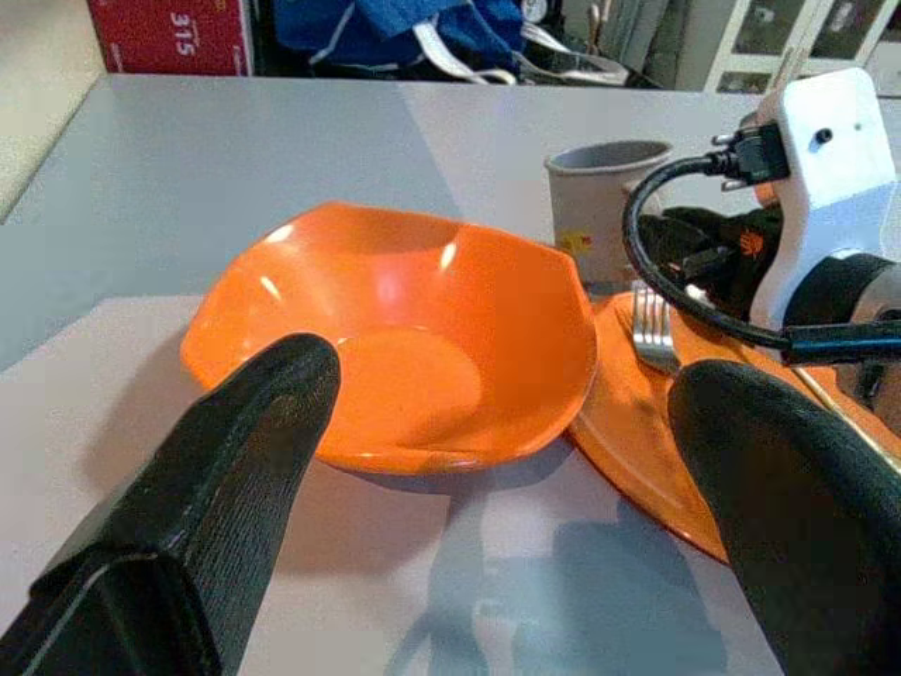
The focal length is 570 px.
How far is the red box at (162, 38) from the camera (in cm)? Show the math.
True size ≈ 15.7 cm
Edge pixels: (99, 38), (248, 38)
Size in pixels = 248 − 99 = 149 px
Distance from the camera = focal length × true size / size in pixels = 570 × 15.7 / 149 = 60.1 cm
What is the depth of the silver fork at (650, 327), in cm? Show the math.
True size ≈ 2.3 cm
Edge pixels: (632, 331), (669, 324)
Size in pixels = √((669 − 632)² + (331 − 324)²) = 38 px
Distance from the camera = focal length × true size / size in pixels = 570 × 2.3 / 38 = 34.5 cm
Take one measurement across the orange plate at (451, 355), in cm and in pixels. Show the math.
True size ≈ 17.9 cm
Edge pixels: (204, 301), (588, 386)
Size in pixels = √((588 − 204)² + (386 − 301)²) = 393 px
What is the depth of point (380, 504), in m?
0.248
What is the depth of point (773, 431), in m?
0.075
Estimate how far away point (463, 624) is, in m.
0.212
